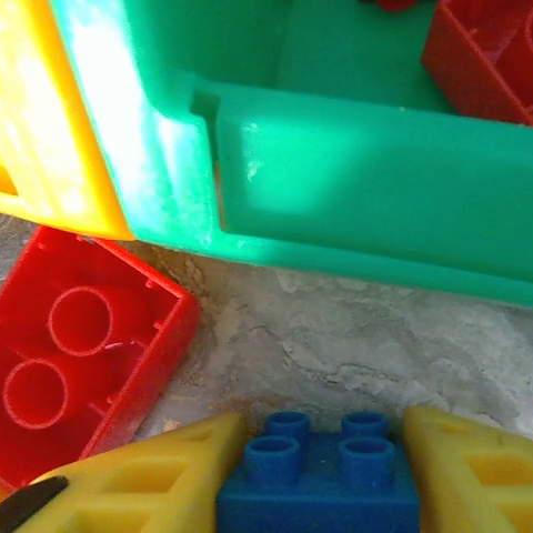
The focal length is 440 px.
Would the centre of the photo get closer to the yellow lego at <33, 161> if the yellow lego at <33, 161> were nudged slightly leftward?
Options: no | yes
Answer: no
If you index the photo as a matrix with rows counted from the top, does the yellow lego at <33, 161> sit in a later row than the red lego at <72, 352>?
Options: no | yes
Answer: no
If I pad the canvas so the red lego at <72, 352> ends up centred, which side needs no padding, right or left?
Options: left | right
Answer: right
